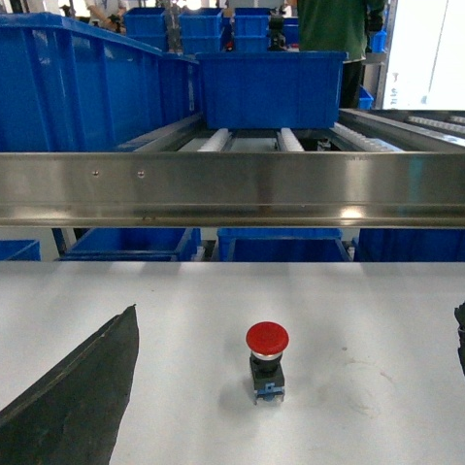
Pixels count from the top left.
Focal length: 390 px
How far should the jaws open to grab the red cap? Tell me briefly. It measures about 38 mm.
